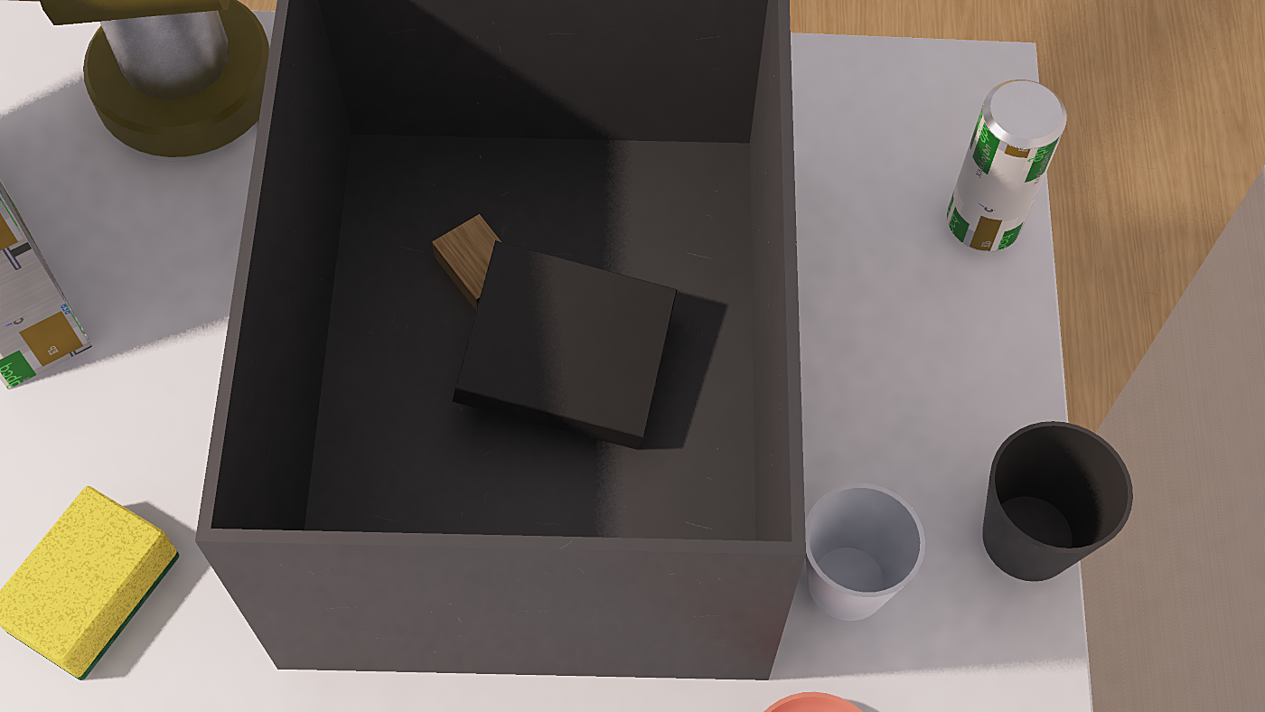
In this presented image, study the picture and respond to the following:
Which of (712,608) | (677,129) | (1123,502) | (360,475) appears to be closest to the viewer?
(712,608)

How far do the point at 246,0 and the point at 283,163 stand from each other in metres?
1.57

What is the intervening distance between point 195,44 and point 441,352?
0.27 metres

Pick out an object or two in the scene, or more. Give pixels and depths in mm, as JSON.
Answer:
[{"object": "cup", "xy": [861, 549], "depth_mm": 1029}]

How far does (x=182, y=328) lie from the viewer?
1.10m

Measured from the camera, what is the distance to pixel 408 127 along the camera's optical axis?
116.4 cm

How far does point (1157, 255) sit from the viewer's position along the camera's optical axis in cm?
223.3

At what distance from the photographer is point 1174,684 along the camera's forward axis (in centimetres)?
154.0

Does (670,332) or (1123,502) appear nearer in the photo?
(1123,502)

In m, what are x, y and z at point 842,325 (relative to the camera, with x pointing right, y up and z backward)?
(0.143, 0.021, -1.108)

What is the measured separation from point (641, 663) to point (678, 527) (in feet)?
0.34

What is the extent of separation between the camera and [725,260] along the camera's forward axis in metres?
1.13

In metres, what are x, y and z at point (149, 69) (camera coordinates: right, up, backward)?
(-0.331, 0.196, -1.116)

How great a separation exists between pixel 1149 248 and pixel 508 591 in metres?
1.61

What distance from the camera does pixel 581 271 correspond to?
3.495 feet

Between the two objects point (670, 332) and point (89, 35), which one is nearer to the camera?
point (670, 332)

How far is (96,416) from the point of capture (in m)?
1.07

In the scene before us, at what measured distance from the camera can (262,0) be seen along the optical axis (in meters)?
2.42
